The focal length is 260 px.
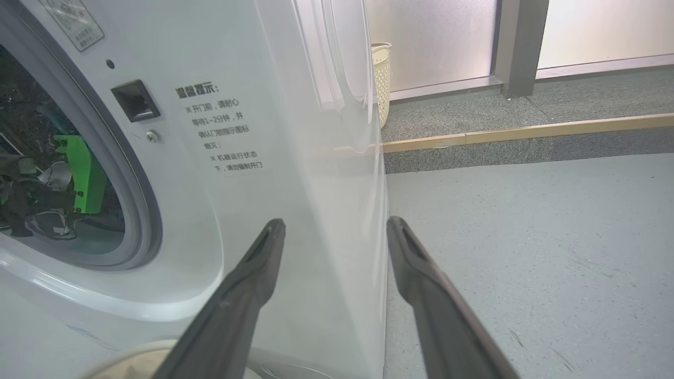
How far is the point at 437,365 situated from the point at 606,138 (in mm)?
1009

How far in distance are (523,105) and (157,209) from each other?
3.453ft

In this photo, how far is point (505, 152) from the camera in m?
0.80

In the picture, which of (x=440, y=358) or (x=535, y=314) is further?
(x=535, y=314)

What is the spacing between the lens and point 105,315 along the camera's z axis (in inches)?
13.74

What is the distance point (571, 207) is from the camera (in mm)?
628

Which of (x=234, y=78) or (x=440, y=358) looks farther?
(x=234, y=78)

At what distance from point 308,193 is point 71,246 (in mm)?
364

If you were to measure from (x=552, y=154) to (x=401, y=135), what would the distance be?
1.503ft

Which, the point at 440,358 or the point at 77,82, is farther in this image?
the point at 77,82

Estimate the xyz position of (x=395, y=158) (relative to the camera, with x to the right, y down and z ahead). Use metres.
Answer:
(0.207, -0.099, 0.867)

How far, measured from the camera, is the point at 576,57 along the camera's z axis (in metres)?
0.89

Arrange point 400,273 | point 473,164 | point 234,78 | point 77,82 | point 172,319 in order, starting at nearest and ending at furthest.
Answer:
point 400,273 < point 234,78 < point 77,82 < point 172,319 < point 473,164

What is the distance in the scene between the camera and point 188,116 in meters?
0.13

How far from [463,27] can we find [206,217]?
107.0cm

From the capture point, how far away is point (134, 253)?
0.879 feet

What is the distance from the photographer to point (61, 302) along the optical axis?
36.1 cm

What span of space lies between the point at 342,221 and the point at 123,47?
178 mm

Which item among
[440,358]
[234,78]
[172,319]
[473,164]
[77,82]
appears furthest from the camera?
[473,164]

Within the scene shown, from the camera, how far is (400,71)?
1.01 meters

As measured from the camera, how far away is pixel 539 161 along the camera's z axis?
78.8cm

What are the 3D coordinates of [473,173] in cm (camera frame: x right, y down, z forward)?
(44.3, -4.6, 81.8)

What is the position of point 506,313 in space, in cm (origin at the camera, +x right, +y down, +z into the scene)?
(32.1, 23.4, 47.0)
